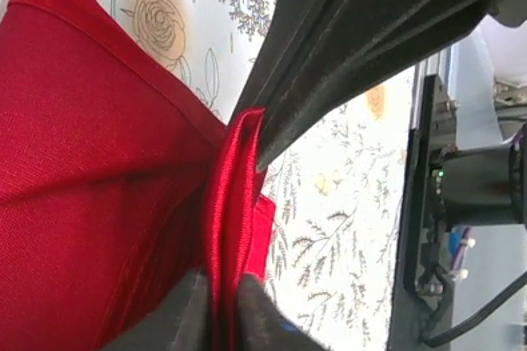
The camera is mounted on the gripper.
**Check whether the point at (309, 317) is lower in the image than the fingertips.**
Yes.

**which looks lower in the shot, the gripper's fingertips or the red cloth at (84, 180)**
The gripper's fingertips are lower in the shot.

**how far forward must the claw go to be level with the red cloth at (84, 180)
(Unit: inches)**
0.8 in ahead.

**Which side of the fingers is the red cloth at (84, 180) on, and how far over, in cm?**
For the red cloth at (84, 180): 3.9 cm to the left.

